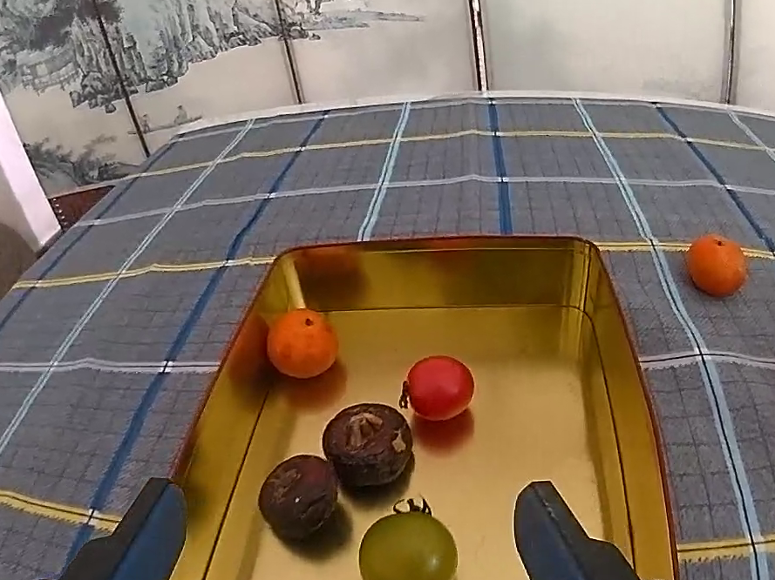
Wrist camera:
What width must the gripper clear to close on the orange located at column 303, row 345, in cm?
3.6 cm

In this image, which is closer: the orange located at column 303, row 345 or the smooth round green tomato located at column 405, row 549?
the smooth round green tomato

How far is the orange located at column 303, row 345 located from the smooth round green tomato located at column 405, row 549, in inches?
4.9 in

